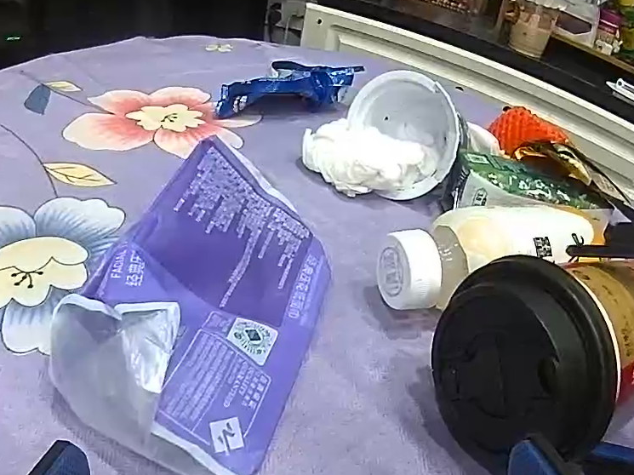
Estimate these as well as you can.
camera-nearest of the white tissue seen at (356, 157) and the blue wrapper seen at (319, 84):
white tissue
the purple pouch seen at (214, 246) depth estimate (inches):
9
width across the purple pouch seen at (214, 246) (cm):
10
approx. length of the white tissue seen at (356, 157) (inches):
3
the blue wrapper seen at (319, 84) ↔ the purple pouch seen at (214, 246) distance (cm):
28
